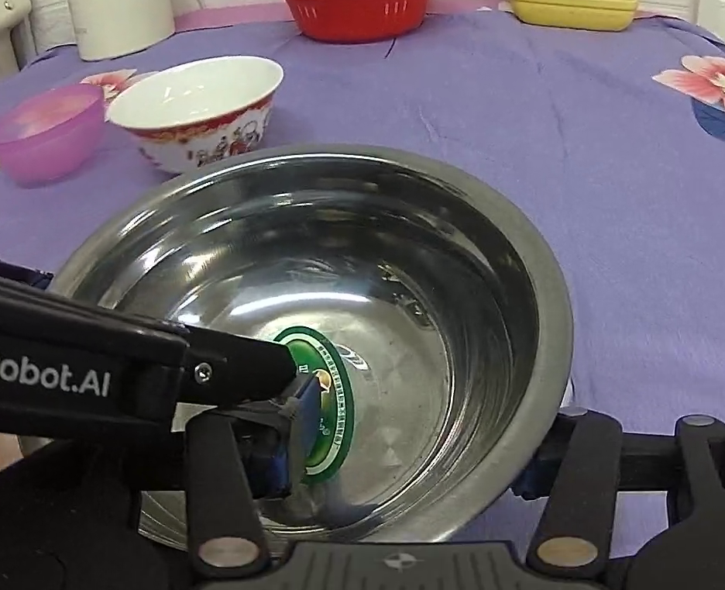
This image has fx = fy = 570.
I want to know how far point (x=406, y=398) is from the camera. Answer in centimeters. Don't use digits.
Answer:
fifteen centimetres
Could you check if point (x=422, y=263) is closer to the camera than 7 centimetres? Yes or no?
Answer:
no
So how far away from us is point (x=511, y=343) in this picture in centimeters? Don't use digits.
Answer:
thirteen centimetres
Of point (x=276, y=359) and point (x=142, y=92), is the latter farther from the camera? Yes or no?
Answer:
yes
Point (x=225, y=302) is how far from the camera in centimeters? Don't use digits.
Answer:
seventeen centimetres
